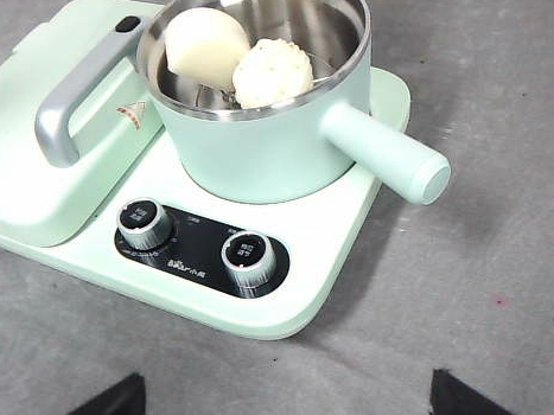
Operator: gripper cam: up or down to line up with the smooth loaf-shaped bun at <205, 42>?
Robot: up
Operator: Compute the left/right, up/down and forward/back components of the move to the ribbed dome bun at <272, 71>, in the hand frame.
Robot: 1 centimetre to the left, 6 centimetres up and 26 centimetres forward
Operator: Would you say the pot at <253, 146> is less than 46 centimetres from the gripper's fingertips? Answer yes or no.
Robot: yes
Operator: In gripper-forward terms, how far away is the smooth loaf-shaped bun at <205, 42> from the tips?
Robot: roughly 29 centimetres
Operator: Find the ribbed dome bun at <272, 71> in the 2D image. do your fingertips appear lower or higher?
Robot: lower
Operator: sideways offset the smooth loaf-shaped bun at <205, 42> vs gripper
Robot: 6 centimetres to the left
